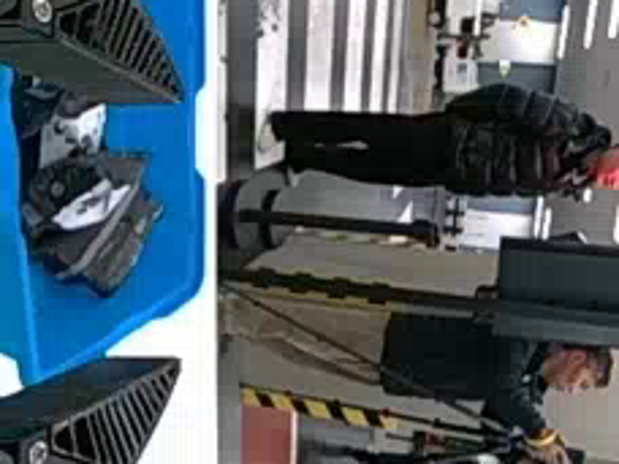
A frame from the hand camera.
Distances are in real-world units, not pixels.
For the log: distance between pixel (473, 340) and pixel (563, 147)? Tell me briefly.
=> A string stretched from pixel (473, 340) to pixel (563, 147) would measure 1.13m.
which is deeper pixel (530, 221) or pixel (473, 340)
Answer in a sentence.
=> In terms of distance to the camera, between pixel (530, 221) and pixel (473, 340) the larger belongs to pixel (530, 221).
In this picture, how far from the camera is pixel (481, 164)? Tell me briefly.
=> The camera sees pixel (481, 164) at a depth of 2.79m.
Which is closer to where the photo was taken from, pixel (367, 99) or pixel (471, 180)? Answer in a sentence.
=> In the comparison between pixel (367, 99) and pixel (471, 180), the closer to the camera is pixel (471, 180).
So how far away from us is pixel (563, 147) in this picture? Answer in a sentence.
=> From where the picture was taken, pixel (563, 147) is about 2.70m away.
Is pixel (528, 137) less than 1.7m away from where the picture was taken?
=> no
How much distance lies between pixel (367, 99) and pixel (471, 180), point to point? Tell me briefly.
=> Measured point to point, pixel (367, 99) and pixel (471, 180) are 2.41m apart.
